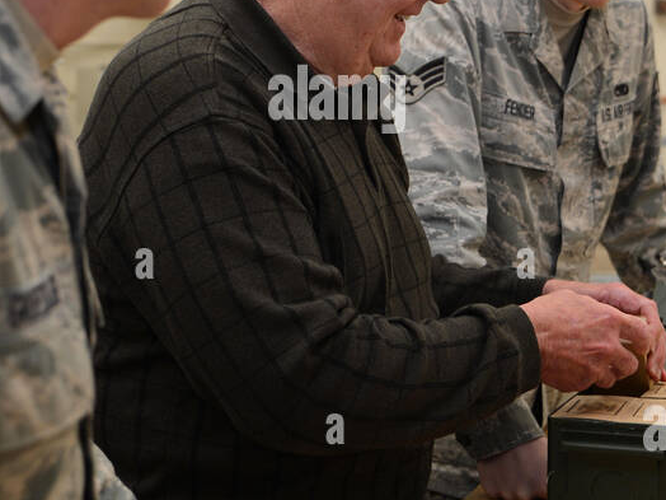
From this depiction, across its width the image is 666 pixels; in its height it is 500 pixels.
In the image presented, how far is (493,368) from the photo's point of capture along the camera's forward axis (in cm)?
138

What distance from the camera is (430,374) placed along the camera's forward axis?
1338mm

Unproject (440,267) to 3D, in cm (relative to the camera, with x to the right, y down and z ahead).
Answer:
(14, 2, 177)

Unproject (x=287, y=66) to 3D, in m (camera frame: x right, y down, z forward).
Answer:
(-0.05, -0.20, 1.44)

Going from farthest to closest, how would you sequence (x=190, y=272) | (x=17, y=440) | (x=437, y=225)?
(x=437, y=225) > (x=190, y=272) > (x=17, y=440)

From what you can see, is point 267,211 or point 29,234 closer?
point 29,234

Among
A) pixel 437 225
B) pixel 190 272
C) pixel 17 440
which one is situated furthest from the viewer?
pixel 437 225

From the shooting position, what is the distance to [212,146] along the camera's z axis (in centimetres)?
131

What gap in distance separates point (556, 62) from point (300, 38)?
819 millimetres

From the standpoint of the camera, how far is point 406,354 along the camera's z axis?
4.35 feet

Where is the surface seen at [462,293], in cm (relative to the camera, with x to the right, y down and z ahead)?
(17, 6, 175)

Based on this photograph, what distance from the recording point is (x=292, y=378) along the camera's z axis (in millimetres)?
1268

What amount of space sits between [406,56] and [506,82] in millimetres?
226

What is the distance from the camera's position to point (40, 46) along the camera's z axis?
0.80m

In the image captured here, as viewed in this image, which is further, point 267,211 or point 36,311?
point 267,211

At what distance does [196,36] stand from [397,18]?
0.86 feet

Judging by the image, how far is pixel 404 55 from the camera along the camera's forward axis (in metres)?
1.98

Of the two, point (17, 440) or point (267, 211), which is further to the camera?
point (267, 211)

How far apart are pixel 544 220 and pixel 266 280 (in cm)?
101

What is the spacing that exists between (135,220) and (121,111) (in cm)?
13

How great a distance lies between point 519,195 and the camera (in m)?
2.13

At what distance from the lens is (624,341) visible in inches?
57.7

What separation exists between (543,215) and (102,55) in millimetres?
2746
